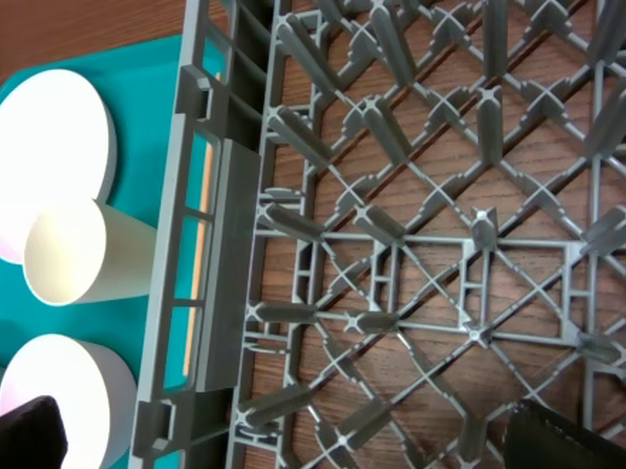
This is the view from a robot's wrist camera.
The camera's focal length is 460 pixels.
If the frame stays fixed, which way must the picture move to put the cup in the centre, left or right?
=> right
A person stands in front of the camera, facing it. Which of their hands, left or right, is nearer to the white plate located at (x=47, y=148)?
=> right
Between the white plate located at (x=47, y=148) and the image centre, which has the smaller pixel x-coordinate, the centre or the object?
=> the object
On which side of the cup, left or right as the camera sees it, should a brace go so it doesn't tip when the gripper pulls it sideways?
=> right
